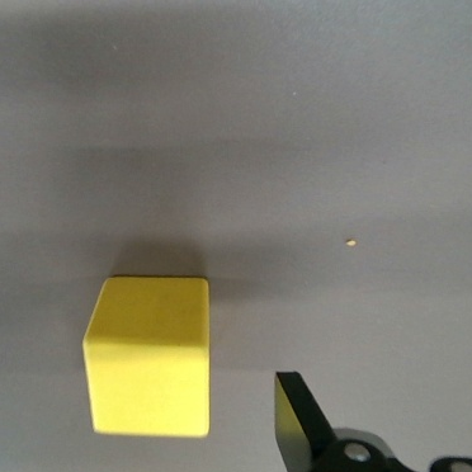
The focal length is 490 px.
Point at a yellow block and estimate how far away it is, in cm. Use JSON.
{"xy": [147, 357], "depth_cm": 18.8}
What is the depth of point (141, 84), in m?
0.20
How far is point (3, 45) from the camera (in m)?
0.20
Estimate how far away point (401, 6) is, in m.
0.18
